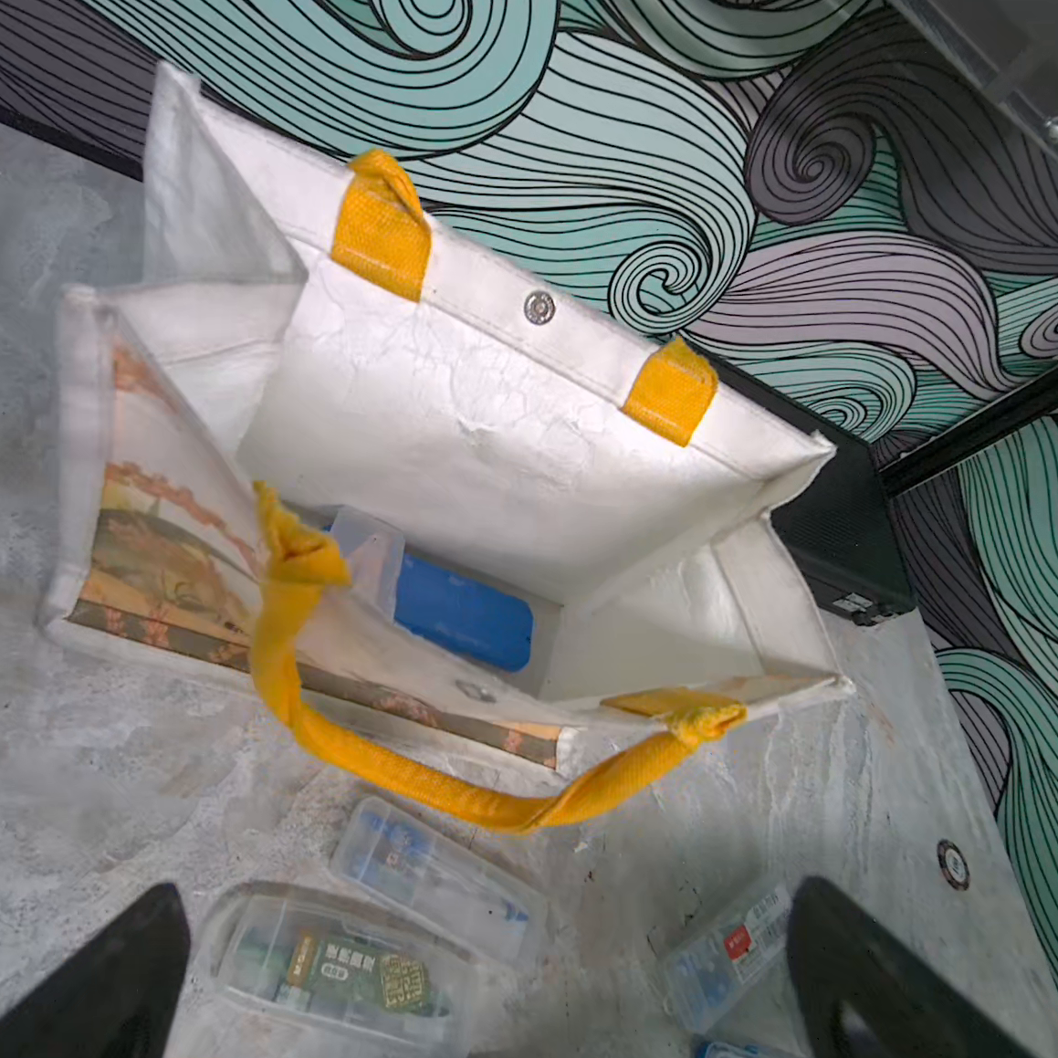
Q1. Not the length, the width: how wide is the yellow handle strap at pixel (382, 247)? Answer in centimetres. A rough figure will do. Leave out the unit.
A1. 4

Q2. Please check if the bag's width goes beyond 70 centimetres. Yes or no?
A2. no

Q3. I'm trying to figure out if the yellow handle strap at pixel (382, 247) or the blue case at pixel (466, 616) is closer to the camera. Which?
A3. yellow handle strap

